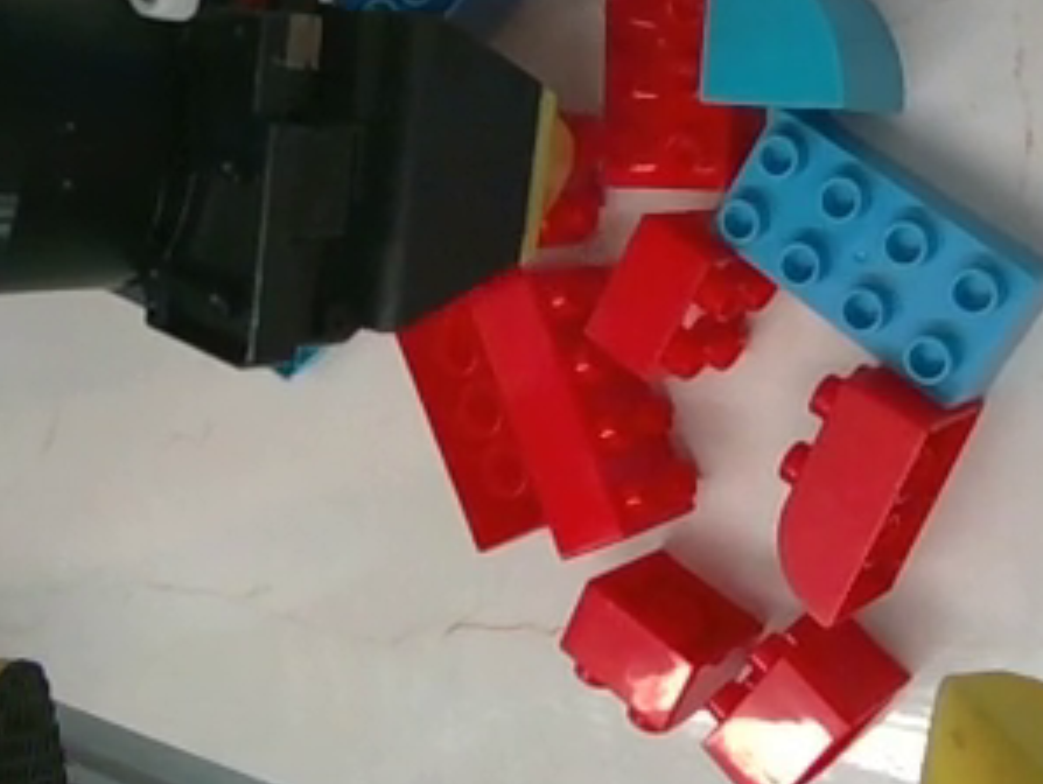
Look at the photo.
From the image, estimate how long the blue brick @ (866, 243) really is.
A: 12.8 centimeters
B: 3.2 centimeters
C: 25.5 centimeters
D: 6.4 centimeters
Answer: D
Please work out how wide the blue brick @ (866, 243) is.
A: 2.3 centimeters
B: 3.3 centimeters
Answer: B
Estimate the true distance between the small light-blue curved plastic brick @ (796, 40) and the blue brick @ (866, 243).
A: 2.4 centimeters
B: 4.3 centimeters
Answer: B
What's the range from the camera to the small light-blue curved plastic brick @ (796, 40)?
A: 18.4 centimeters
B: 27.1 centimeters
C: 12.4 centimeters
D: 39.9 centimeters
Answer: B
